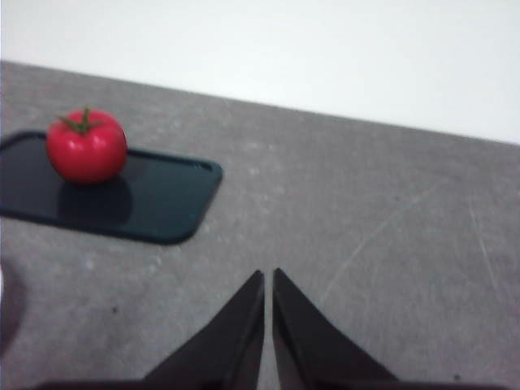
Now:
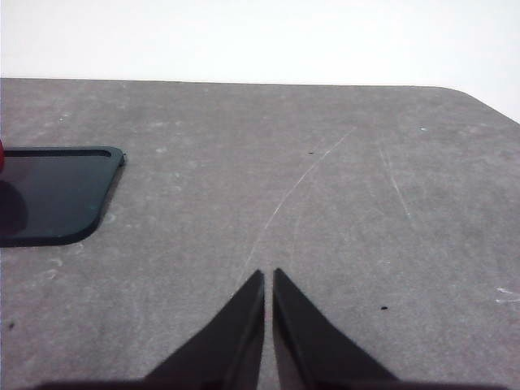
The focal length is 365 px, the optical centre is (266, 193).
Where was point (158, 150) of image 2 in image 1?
[251, 171]
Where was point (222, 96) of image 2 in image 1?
[314, 126]
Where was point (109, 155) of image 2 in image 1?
[210, 169]
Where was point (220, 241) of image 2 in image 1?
[299, 272]
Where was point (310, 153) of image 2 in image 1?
[397, 198]
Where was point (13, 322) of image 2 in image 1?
[116, 308]
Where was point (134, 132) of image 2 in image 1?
[232, 149]
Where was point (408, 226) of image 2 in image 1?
[493, 297]
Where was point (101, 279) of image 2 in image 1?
[192, 284]
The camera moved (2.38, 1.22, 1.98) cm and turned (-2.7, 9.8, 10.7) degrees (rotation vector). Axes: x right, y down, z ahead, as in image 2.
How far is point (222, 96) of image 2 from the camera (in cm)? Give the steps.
Same point in image 1: (314, 126)
Lens distortion: small
Corrected for the turn = (314, 126) rotated by (2.7, -9.8, -10.7) degrees = (237, 106)
Shift in x = 237 - 222 = 15 px
Pixels from centre = 237 - 266 = -29 px
Depth = (focal length * move right - pixels from centre * move ahead) / shift = (365 * 2.38 - (-29) * 1.98) / 15 = (868.7 - (-57.42)) / 15 = 926.12 / 15 = 61.7 cm
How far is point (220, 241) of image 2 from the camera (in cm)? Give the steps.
Same point in image 1: (299, 272)
Lens distortion: small
Corrected for the turn = (299, 272) rotated by (2.7, -9.8, -10.7) degrees = (249, 252)
Shift in x = 249 - 220 = 29 px
Pixels from centre = 249 - 266 = -17 px
Depth = (focal length * move right - pixels from centre * move ahead) / shift = (365 * 2.38 - (-17) * 1.98) / 29 = (868.7 - (-33.66)) / 29 = 902.36 / 29 = 31.1 cm
